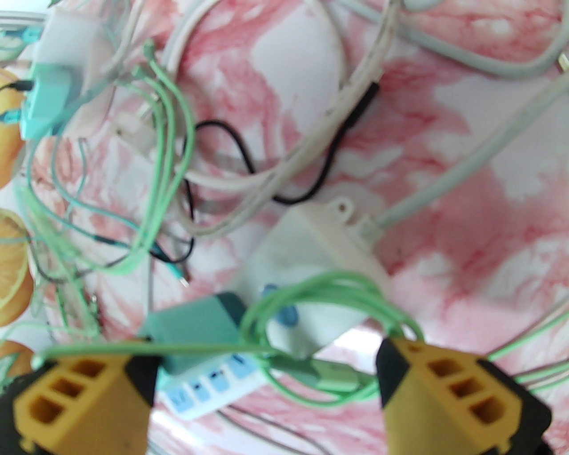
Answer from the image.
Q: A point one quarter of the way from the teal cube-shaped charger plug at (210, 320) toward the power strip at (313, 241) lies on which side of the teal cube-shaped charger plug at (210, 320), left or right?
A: right
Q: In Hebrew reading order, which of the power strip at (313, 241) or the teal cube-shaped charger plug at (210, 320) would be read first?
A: the power strip
